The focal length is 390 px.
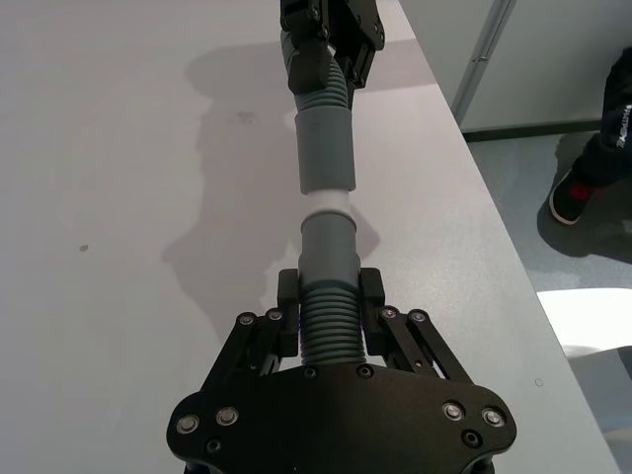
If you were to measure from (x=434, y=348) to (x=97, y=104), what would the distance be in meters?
0.34

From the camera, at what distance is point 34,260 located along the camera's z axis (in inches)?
9.88

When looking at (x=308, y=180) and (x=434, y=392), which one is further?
(x=308, y=180)

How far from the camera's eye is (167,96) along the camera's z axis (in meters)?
0.35

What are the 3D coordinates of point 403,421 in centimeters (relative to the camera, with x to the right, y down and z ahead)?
(2.5, 5.2, 11.0)

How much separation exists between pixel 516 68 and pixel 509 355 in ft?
4.07

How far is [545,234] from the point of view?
127.6 centimetres

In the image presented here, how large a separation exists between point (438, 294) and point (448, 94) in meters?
1.14

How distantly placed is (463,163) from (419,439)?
0.879 ft

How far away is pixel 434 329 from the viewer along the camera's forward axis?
0.15 meters

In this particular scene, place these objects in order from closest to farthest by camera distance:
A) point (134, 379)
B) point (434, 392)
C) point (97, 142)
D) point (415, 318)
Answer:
point (434, 392) → point (415, 318) → point (134, 379) → point (97, 142)

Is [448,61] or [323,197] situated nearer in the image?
[323,197]

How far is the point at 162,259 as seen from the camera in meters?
0.26

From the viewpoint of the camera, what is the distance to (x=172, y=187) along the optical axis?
0.29 m

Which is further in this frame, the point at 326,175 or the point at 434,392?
the point at 326,175

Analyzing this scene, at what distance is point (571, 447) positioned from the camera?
0.695 feet

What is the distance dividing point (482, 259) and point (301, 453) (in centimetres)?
21.6

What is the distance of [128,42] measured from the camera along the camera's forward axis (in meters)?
0.39

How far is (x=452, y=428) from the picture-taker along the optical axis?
0.11 m

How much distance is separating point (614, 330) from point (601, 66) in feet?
3.04

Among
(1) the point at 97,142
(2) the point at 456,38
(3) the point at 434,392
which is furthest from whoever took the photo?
(2) the point at 456,38

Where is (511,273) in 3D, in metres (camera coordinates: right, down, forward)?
(0.137, 0.024, 0.270)

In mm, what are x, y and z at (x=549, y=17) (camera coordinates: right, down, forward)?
(651, -615, 1068)
